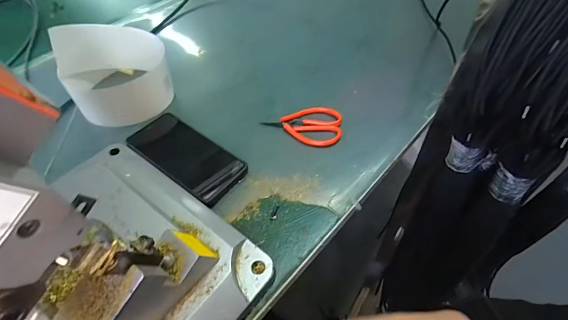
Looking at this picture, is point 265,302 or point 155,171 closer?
point 265,302

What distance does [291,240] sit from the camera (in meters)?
0.39

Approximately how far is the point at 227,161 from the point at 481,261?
1.231ft

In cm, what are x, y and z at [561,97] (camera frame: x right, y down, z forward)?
(22.9, -5.2, 28.4)

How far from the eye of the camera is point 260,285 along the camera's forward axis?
1.136 feet

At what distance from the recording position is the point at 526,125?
30.3cm

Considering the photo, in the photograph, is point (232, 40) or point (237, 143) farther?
point (232, 40)

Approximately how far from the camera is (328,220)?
0.40 meters

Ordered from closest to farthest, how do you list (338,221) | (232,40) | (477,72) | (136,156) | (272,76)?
1. (477,72)
2. (338,221)
3. (136,156)
4. (272,76)
5. (232,40)

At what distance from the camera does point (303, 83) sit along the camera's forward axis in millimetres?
579

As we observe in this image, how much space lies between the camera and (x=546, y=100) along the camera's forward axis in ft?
0.95

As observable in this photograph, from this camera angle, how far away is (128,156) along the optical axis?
455mm

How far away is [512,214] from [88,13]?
0.88m

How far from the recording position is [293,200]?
42.2cm

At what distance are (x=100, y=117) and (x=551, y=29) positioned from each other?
0.54m

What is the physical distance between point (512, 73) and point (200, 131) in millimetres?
376

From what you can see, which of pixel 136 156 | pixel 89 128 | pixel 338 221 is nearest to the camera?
pixel 338 221

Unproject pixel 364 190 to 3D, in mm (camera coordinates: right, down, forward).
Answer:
(99, 37, 425)

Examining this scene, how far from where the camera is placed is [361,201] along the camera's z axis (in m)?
0.42

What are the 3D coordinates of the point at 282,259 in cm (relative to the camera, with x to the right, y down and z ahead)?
(-0.2, 10.8, 37.3)

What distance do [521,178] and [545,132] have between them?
6.6cm

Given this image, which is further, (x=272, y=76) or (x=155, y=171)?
(x=272, y=76)
